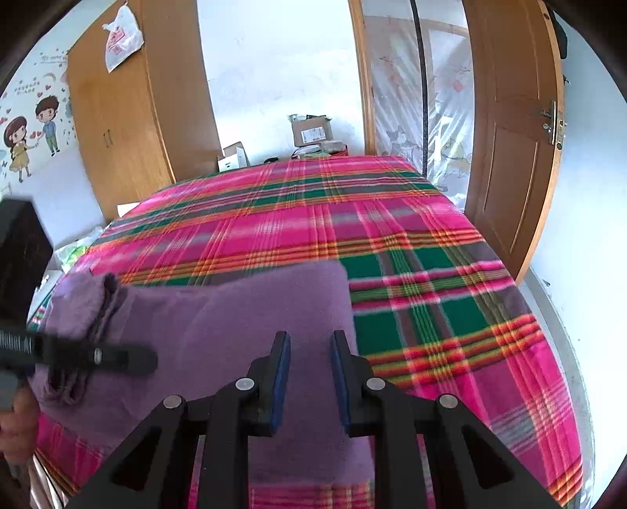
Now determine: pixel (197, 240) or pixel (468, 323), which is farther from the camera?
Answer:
pixel (197, 240)
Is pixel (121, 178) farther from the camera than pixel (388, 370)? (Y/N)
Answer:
Y
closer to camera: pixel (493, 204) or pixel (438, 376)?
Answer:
pixel (438, 376)
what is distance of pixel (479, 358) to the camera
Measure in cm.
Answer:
13.4
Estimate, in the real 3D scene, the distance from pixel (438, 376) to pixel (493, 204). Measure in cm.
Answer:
144.1
